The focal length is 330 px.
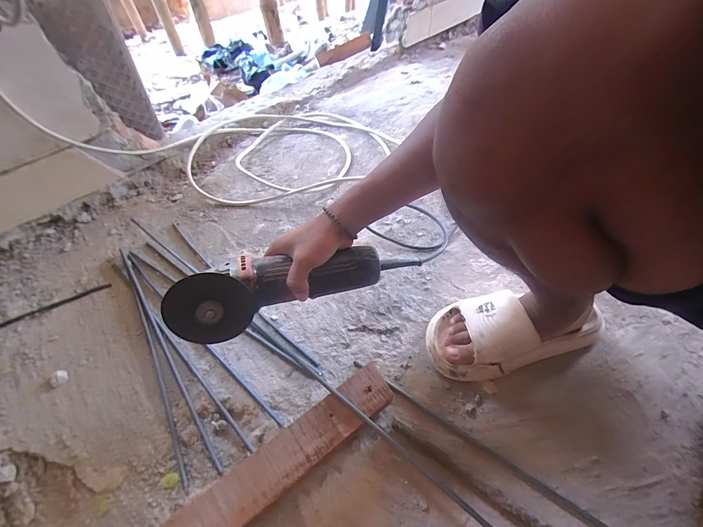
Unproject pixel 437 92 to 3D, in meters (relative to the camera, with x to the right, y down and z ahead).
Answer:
(0.267, -0.528, 1.018)

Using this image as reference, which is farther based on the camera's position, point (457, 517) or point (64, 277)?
point (64, 277)

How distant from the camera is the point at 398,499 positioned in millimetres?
395

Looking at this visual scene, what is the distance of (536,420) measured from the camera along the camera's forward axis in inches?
17.26

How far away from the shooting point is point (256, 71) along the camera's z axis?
1205 mm

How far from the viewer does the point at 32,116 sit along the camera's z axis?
60.5 cm

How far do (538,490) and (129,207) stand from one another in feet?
2.958

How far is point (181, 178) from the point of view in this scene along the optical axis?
0.826m

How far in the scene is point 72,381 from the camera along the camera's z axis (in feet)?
1.647

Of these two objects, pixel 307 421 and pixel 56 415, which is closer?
pixel 307 421

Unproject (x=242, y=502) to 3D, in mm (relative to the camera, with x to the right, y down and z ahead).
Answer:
(-121, 265, 366)

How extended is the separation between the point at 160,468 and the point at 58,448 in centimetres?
14.9

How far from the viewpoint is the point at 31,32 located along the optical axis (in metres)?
0.563

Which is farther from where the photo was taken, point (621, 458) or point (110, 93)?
point (110, 93)

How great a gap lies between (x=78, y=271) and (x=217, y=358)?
36.8 centimetres

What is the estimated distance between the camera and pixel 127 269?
63.1 centimetres

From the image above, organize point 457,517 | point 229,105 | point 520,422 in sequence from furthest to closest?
point 229,105 → point 520,422 → point 457,517

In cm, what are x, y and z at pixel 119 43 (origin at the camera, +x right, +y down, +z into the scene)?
(-50.5, -48.1, 72.1)

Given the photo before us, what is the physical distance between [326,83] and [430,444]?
1020 millimetres

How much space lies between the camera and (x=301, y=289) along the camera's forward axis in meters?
0.413

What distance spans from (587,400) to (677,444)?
0.328 ft

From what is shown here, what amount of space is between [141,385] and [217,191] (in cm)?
44.1

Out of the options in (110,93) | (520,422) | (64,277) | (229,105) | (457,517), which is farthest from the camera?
(229,105)
